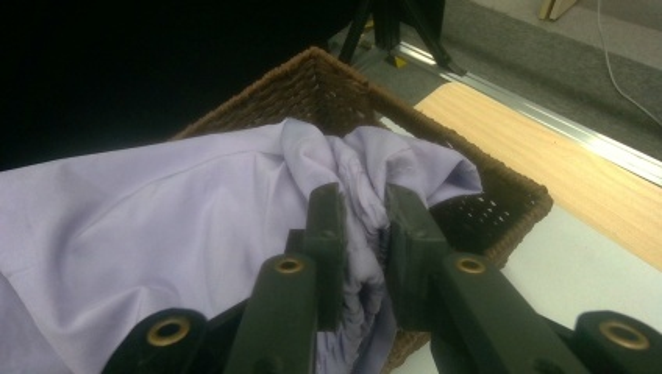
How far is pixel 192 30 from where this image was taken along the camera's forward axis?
3.181 feet

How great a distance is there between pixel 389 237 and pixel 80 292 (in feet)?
0.437

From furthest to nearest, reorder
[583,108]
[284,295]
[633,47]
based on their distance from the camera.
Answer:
[633,47], [583,108], [284,295]

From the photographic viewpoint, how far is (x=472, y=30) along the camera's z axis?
1.491 meters

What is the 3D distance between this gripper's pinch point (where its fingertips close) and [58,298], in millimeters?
128

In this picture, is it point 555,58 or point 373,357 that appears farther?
point 555,58

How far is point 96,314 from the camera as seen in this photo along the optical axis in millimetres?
134

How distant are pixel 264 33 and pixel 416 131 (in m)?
1.060

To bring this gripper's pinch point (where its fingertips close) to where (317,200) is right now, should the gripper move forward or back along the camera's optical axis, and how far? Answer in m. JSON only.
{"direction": "back", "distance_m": 0.022}

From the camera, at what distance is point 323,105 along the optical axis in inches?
15.62

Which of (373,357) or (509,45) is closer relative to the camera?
(373,357)

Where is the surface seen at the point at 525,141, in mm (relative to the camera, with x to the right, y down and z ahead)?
(234, -55, 405)

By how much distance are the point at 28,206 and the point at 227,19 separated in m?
1.024

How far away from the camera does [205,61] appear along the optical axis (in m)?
1.057

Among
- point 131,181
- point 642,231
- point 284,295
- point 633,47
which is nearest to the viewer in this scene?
point 284,295

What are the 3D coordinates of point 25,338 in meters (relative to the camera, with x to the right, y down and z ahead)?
(-0.125, 0.063, 0.139)

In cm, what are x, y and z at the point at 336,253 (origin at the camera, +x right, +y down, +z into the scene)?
(0.1, 1.5, 7.5)

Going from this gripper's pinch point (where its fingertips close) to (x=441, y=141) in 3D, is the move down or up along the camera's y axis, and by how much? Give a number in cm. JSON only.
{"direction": "up", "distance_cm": 4.3}

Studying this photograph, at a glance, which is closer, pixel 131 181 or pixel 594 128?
pixel 131 181

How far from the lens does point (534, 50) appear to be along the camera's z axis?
136.1cm

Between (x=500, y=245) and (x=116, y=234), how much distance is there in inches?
8.28

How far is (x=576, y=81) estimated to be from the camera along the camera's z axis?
49.12 inches

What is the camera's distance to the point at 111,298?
0.453ft

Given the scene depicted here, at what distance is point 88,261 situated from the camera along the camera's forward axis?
0.148 meters

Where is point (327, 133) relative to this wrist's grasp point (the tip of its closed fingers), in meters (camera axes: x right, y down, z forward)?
(-0.013, -0.075, 0.318)

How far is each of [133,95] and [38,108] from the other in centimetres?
21.6

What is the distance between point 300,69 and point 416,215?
298 mm
